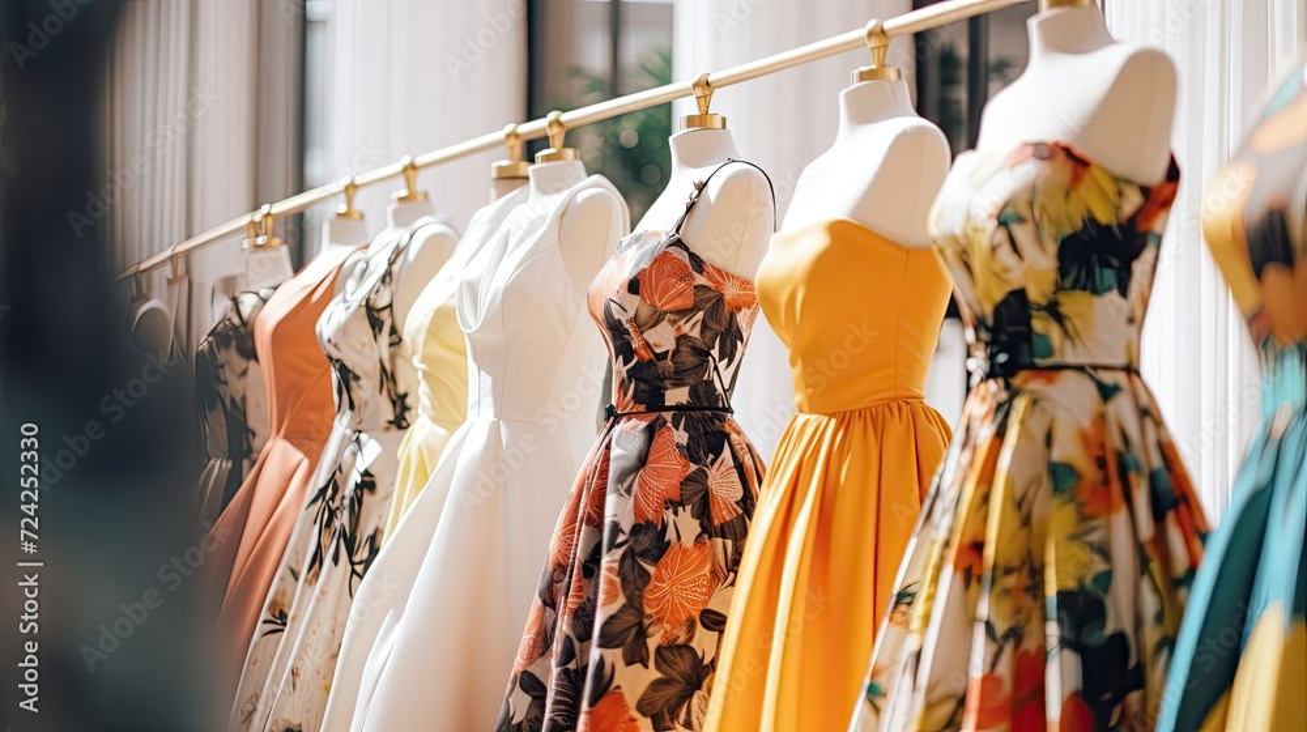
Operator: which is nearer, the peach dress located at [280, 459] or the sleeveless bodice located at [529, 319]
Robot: Out of the peach dress located at [280, 459] and the sleeveless bodice located at [529, 319], closest to the camera is the sleeveless bodice.
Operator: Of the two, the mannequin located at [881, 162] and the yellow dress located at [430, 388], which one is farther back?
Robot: Seen from the camera, of the mannequin located at [881, 162] and the yellow dress located at [430, 388] the further one is the yellow dress.
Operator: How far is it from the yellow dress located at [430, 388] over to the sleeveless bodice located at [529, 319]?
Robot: distance from the yellow dress located at [430, 388] to the sleeveless bodice located at [529, 319] is roughly 1.3 feet
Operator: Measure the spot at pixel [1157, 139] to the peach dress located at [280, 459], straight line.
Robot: As the crow flies, the spot at pixel [1157, 139] to the peach dress located at [280, 459] is 7.1 feet.
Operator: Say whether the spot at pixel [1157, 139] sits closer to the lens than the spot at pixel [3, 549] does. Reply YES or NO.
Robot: YES
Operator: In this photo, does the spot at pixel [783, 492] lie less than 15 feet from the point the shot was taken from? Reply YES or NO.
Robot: YES
